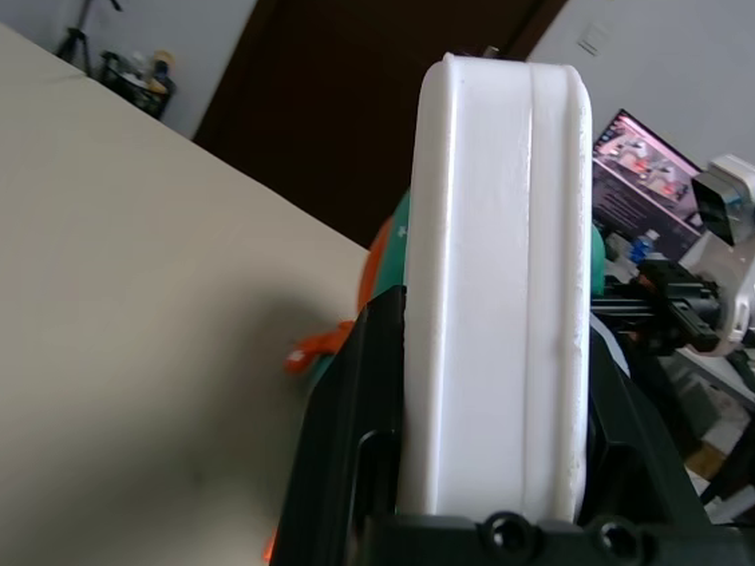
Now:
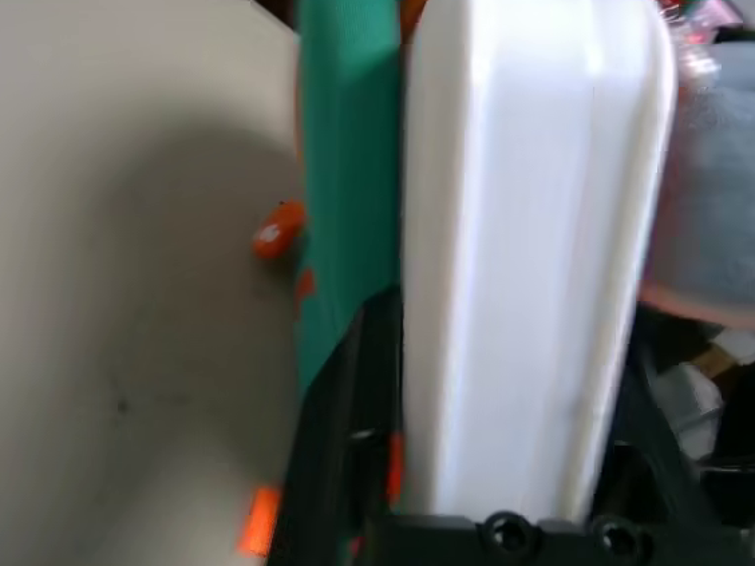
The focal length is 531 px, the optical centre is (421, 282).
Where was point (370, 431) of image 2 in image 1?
on the gripper
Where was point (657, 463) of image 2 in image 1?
on the gripper
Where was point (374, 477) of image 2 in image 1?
on the gripper
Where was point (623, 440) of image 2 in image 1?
on the gripper
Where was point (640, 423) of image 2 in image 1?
on the gripper
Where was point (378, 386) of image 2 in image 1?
on the gripper
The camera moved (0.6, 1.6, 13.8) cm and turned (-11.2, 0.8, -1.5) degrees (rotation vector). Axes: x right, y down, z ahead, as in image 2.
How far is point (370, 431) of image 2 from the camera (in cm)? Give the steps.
Match in image 1: it moves with the camera, so can't triangulate
Depth by eye ≈ 7.5 cm
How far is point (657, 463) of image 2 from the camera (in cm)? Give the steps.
Match in image 1: it moves with the camera, so can't triangulate
Depth by eye ≈ 7.5 cm
